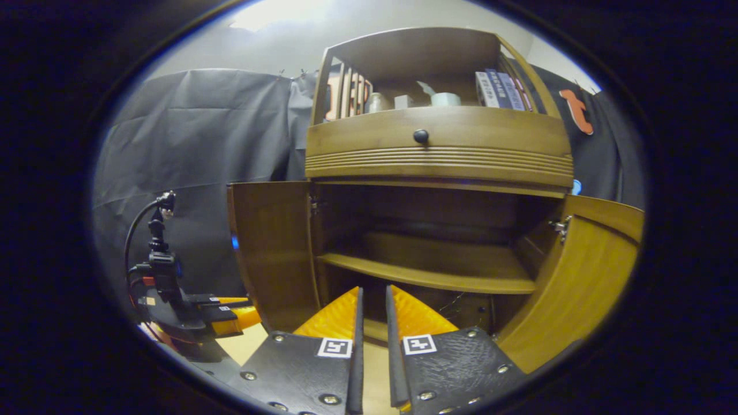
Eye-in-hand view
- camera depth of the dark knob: 27.7 centimetres.
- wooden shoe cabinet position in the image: 438,155
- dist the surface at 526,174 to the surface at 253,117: 98.7 centimetres.
